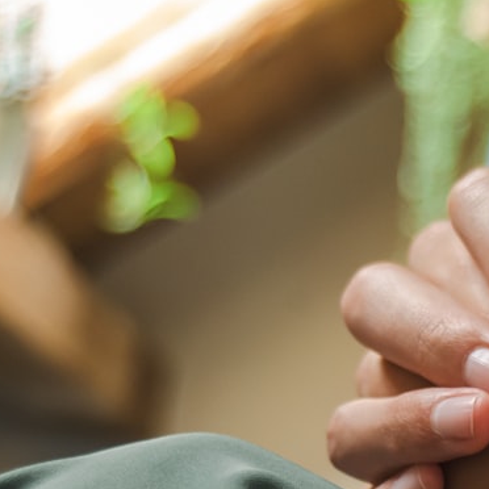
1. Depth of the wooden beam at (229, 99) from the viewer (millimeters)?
3398 millimeters
